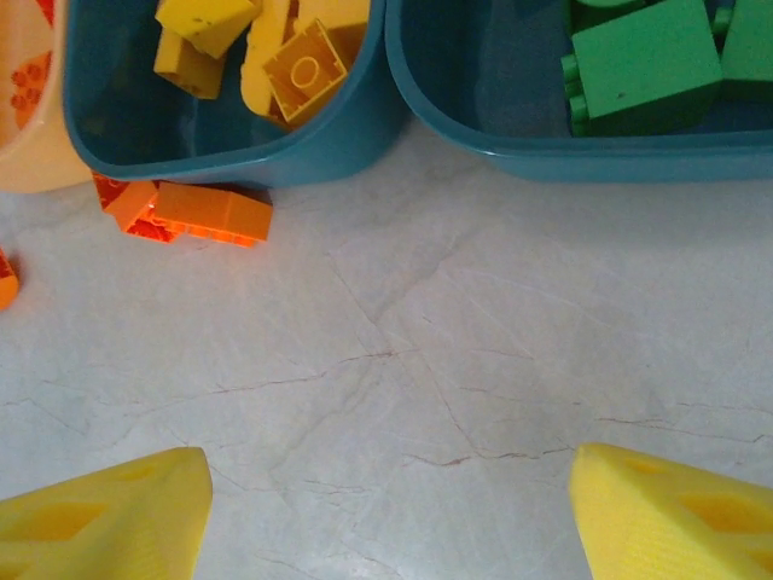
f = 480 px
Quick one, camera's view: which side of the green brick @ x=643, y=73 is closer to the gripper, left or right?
left
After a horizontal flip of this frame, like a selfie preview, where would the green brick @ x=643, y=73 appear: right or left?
left
